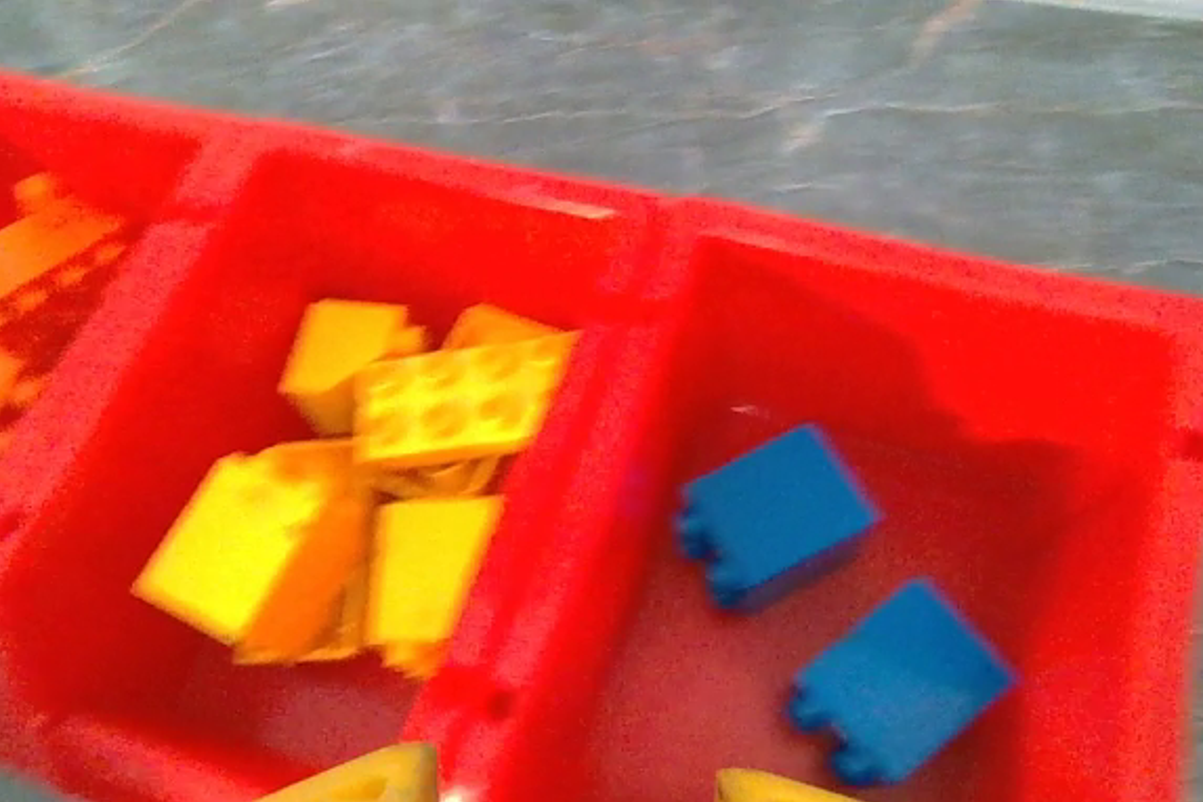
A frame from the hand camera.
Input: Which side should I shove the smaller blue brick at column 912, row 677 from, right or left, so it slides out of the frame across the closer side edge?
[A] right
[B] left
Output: B
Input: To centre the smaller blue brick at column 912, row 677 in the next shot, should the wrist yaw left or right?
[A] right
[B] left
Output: A
